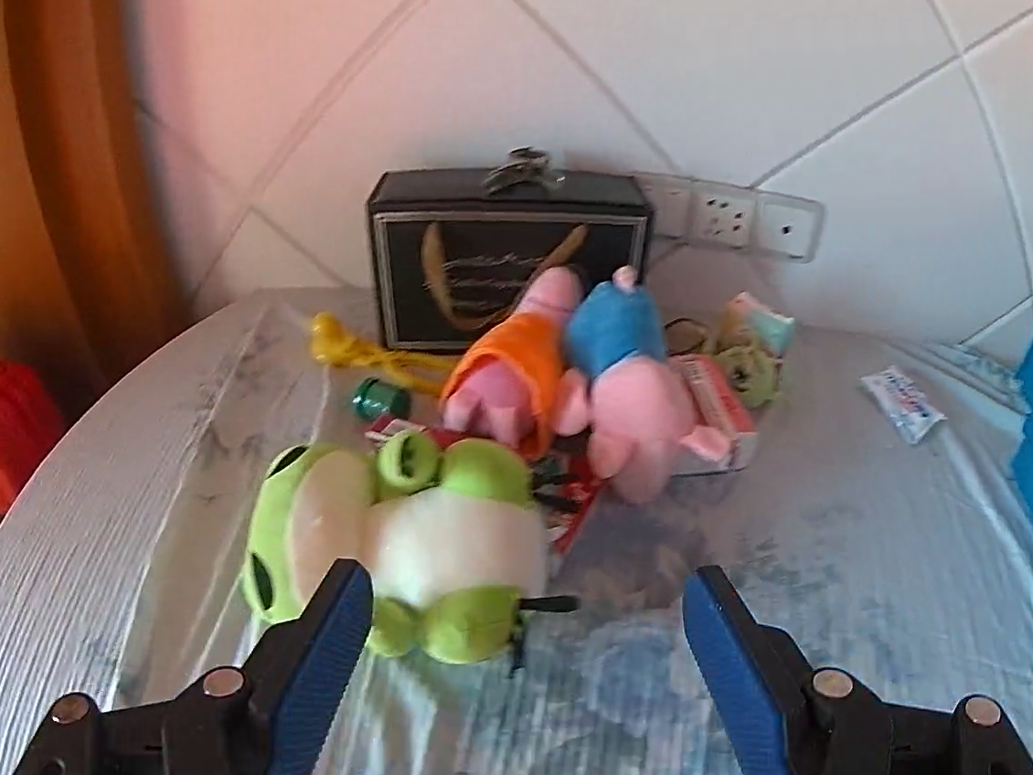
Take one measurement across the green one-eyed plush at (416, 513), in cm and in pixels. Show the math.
True size ≈ 13.6 cm
Edge pixels: (400, 654), (426, 434)
Apparent size = sqrt((426 - 400)^2 + (654 - 434)^2) = 222 px
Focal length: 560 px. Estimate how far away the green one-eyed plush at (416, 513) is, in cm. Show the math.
Distance from the camera = focal length * true size / apparent size = 560 * 13.6 / 222 = 34.3 cm
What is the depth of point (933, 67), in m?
0.43
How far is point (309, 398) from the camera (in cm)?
54.9
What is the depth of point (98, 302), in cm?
61.7
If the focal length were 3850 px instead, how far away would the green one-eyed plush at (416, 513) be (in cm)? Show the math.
Distance from the camera = focal length * true size / apparent size = 3850 * 13.6 / 222 = 235.9 cm
